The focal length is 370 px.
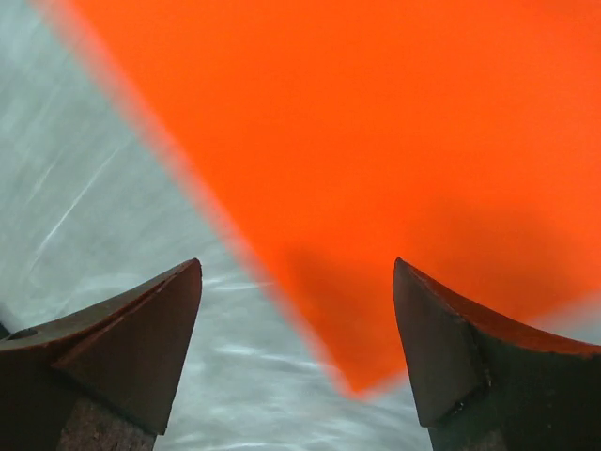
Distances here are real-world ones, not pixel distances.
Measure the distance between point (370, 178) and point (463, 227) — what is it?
4.6 cm

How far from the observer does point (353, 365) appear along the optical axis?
204 mm

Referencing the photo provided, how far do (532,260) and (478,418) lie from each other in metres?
0.109

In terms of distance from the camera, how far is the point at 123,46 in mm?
174

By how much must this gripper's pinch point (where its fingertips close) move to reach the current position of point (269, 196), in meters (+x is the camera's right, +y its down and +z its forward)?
(-0.013, -0.032, 0.032)

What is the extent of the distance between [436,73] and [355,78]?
1.25 inches

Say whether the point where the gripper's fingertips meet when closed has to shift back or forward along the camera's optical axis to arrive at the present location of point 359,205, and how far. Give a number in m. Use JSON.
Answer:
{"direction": "forward", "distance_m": 0.022}

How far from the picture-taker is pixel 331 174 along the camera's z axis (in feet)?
0.554

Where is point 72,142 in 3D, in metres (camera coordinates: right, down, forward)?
(-0.129, -0.044, 0.200)

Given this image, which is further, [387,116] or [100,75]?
[100,75]

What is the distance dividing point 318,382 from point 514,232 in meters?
0.134

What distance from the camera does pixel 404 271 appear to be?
0.132 m

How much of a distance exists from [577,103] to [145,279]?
22.9cm

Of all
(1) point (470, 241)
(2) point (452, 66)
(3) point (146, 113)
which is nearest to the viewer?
(2) point (452, 66)

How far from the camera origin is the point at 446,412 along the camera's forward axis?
0.090m

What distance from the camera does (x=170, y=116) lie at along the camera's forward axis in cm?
18.0

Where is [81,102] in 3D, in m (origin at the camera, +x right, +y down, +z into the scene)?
(-0.118, -0.063, 0.190)

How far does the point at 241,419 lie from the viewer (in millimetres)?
242

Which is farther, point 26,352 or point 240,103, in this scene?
point 240,103

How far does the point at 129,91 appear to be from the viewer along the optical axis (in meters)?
0.181

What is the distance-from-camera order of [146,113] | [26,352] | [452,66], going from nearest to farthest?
1. [26,352]
2. [452,66]
3. [146,113]

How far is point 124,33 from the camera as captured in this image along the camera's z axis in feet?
0.561

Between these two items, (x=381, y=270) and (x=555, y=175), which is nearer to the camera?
(x=555, y=175)

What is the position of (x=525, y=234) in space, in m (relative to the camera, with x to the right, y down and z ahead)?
(0.092, 0.005, 0.155)

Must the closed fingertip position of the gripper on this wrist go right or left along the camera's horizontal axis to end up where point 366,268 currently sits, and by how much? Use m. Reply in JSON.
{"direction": "right", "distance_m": 0.034}

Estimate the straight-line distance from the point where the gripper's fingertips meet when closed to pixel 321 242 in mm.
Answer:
36

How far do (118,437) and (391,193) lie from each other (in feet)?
0.428
